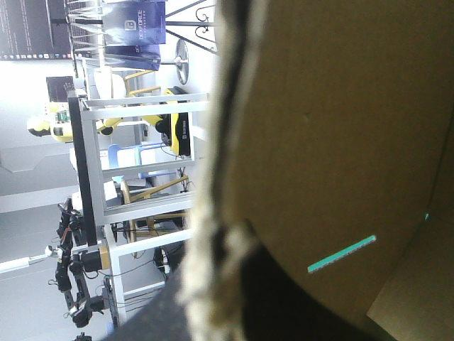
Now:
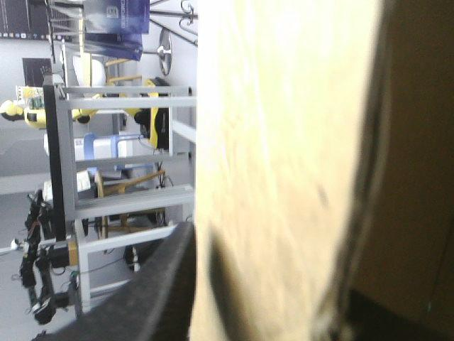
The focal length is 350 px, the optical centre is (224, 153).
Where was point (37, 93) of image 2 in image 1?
[62, 107]
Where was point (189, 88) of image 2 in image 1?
[207, 94]
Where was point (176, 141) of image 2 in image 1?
[198, 146]
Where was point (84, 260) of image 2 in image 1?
[116, 263]
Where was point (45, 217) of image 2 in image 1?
[75, 224]
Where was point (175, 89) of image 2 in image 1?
[193, 96]
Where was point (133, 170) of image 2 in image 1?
[157, 178]
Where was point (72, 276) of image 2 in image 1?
[105, 280]
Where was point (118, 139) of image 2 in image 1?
[140, 149]
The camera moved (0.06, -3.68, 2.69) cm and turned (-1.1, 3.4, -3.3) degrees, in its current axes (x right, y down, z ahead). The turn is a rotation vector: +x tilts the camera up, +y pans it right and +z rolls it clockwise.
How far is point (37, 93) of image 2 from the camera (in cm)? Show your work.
Same point in image 1: (62, 107)
Lens distortion: small
Corrected for the turn = (62, 107) rotated by (1.1, -3.4, 3.3) degrees = (39, 88)
Shift in y = 88 − 93 = -5 px, too small to triangulate
Depth by eye ≈ 278.8 cm
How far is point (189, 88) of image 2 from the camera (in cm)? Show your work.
Same point in image 1: (207, 94)
Lens distortion: small
Corrected for the turn = (207, 94) rotated by (1.1, -3.4, 3.3) degrees = (190, 85)
Shift in y = 85 − 88 = -3 px, too small to triangulate
Depth by eye ≈ 321.5 cm
